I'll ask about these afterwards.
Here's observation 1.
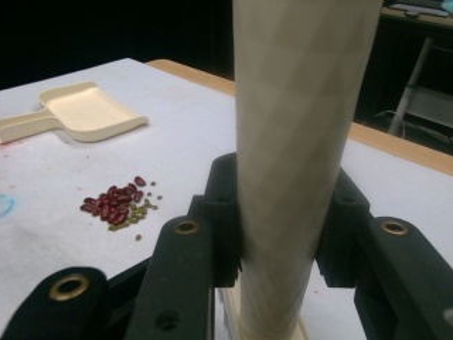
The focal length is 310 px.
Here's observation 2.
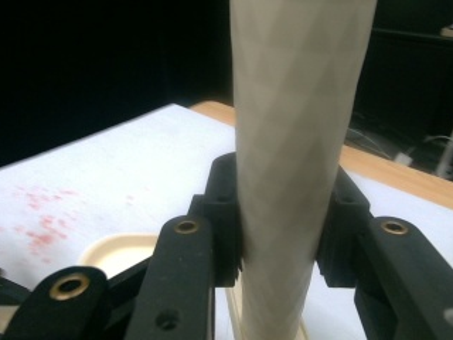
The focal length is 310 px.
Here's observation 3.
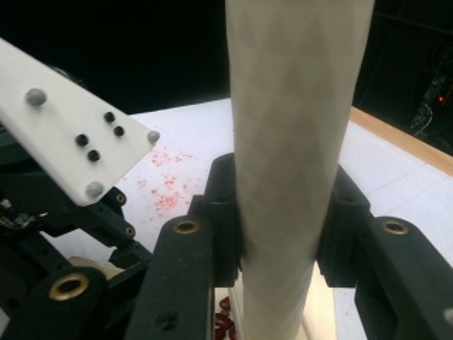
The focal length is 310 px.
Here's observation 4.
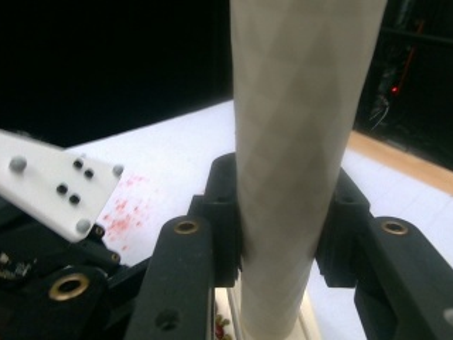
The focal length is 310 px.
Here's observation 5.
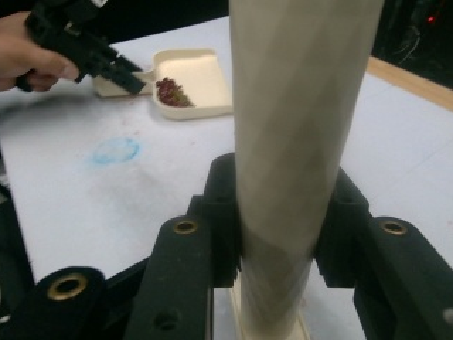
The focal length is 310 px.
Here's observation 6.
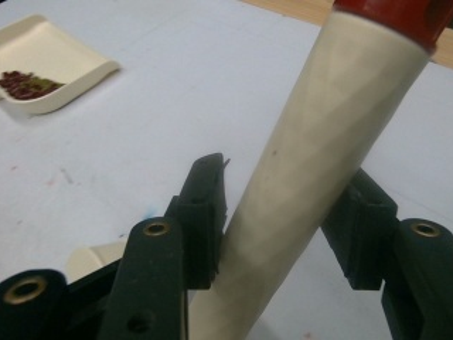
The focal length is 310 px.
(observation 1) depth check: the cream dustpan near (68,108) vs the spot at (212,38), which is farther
The spot at (212,38) is the more distant one.

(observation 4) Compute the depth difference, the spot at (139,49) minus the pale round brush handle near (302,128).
103 centimetres more distance.

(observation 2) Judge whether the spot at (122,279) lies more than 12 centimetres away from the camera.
no

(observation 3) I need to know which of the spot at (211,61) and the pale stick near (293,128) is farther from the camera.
The spot at (211,61), by depth.

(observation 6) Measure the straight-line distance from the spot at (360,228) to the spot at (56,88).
The distance is about 34 centimetres.

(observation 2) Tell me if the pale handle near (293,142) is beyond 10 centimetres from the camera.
no

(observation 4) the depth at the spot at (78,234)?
The camera is 14 centimetres from the spot at (78,234).

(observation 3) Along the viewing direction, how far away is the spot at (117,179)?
Its depth is about 13 centimetres.

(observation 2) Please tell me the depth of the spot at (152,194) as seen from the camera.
It's roughly 39 centimetres from the lens.

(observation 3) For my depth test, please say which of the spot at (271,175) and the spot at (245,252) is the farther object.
Farther: the spot at (245,252)

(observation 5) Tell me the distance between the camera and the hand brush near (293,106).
5 centimetres, roughly.

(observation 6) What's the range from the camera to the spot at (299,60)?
30 centimetres from the camera.

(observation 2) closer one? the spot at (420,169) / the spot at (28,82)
It's the spot at (28,82).

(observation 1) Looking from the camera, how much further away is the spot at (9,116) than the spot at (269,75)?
The gap is 42 centimetres.

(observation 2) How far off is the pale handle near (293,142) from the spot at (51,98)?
Just about 118 centimetres.

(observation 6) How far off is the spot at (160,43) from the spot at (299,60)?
I get 16 centimetres.

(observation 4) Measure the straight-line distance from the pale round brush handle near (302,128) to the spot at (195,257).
About 3 centimetres.

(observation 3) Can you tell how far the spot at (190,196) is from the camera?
30 centimetres, roughly.

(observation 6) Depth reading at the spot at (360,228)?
Around 7 centimetres.

